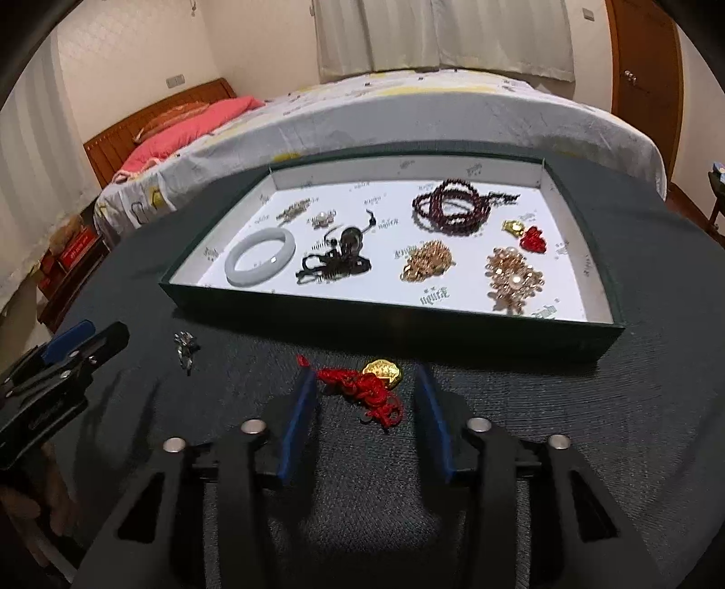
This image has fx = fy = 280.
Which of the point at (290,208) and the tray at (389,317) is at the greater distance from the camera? the point at (290,208)
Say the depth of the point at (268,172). 316 millimeters
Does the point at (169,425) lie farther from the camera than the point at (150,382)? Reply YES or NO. NO
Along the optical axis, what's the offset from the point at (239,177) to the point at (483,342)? -363 millimeters
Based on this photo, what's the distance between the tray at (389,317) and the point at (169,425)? 164 millimeters
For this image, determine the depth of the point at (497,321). 115 millimeters
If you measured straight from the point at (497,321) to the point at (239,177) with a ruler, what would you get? 567 millimeters
